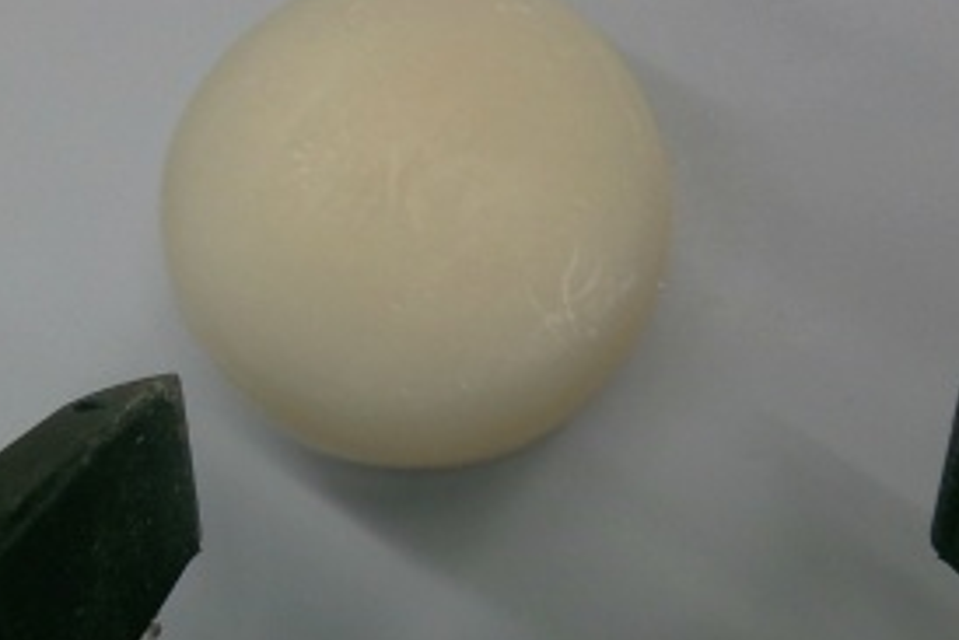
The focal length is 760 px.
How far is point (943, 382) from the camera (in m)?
0.116
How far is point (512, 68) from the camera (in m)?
0.093
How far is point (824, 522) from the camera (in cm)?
11.3
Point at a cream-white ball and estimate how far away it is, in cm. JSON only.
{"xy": [418, 169], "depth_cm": 9.0}
